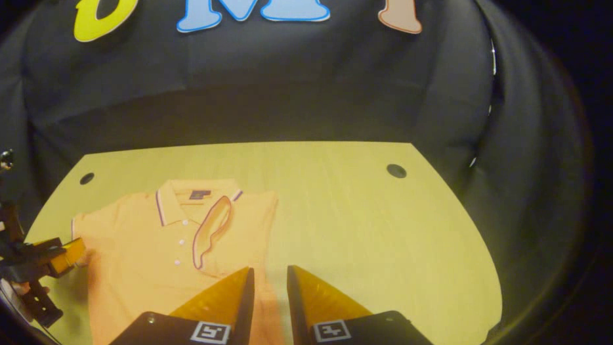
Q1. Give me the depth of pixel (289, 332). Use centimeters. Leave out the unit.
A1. 20.2

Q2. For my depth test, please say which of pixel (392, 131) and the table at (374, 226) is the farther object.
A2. pixel (392, 131)

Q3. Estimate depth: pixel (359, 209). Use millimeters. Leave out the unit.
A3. 402

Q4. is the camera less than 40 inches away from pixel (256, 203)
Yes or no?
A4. yes

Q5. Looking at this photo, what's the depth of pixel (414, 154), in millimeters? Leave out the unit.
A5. 592

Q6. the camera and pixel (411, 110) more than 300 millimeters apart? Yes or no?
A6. yes

